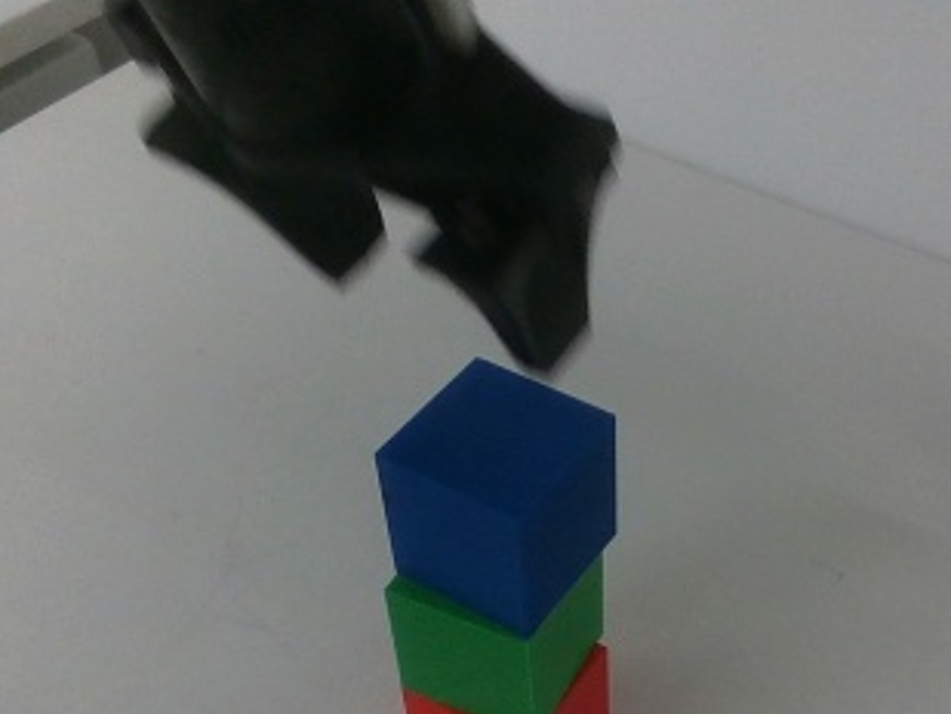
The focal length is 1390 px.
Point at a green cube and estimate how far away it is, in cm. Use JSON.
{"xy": [493, 672], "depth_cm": 42.5}
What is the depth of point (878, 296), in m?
0.663
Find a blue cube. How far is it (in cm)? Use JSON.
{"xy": [500, 497], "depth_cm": 37.3}
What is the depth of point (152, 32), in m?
0.302
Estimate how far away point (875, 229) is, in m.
0.698
